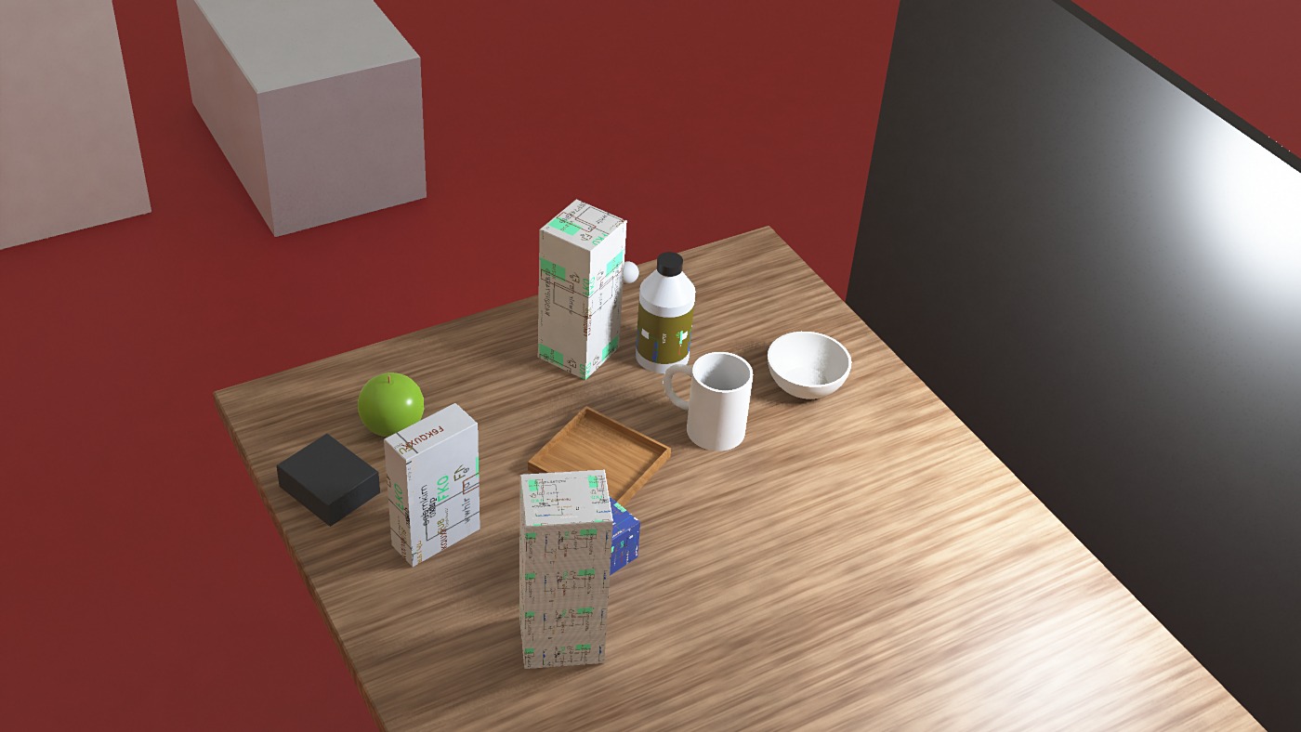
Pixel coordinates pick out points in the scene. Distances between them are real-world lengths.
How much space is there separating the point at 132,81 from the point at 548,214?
1.162 m

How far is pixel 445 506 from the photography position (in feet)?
5.283

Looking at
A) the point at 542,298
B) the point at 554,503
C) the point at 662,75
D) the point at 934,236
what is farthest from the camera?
the point at 662,75

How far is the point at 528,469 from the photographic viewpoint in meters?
1.743

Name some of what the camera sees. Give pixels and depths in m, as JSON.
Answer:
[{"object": "mug", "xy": [715, 399], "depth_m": 1.733}, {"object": "tray", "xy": [603, 451], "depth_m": 1.769}]

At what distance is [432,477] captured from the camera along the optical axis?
1568 mm

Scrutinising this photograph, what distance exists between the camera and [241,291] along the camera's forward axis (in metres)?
3.328

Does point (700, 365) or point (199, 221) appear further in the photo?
point (199, 221)

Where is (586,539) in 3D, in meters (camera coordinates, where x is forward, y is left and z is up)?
(1.426, 0.058, -0.158)

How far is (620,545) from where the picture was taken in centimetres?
161.8

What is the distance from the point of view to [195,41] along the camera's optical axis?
11.826ft

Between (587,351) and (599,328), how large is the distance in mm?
31

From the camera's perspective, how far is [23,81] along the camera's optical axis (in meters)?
3.173

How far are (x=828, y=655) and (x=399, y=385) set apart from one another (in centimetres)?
55.5

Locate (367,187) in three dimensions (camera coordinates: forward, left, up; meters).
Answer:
(3.510, 0.633, 0.400)

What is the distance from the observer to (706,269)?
6.671ft

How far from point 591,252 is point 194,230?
1.986 m

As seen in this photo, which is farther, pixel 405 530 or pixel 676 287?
pixel 676 287
